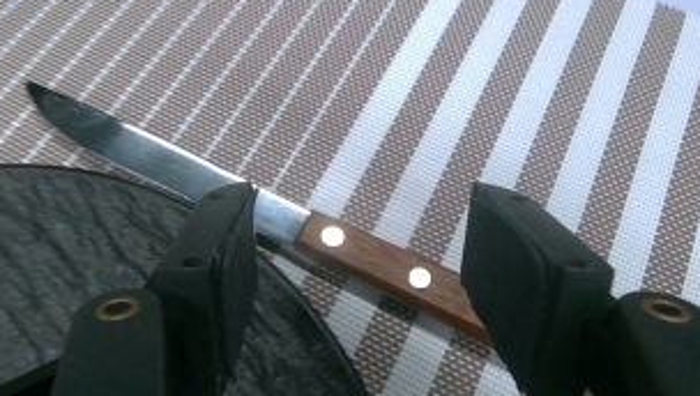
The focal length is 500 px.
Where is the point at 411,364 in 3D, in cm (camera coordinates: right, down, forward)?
(1.7, 4.8, 14.2)

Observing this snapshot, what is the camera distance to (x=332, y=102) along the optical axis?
0.173m

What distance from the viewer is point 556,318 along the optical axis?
7.4cm

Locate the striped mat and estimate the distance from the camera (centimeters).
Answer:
(551, 86), 18.6 centimeters

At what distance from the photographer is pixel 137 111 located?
16.8 cm

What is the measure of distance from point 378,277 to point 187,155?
0.073 metres

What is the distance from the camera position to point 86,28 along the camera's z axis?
0.182 metres

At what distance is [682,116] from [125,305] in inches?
7.76

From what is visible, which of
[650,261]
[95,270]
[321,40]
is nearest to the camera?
[95,270]

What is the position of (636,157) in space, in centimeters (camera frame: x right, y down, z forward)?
(9.9, -1.4, 17.9)

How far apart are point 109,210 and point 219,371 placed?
0.077 metres

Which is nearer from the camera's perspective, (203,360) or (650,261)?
(203,360)

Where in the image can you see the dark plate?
(8, 282)

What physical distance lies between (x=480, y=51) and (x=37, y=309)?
0.543ft

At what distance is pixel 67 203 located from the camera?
0.432 feet

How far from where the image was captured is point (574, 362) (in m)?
0.076

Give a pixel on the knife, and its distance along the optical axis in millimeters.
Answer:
(341, 247), 144 millimeters

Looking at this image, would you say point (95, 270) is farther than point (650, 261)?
No

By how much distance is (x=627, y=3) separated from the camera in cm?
20.3

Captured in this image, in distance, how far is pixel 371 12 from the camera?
0.629ft
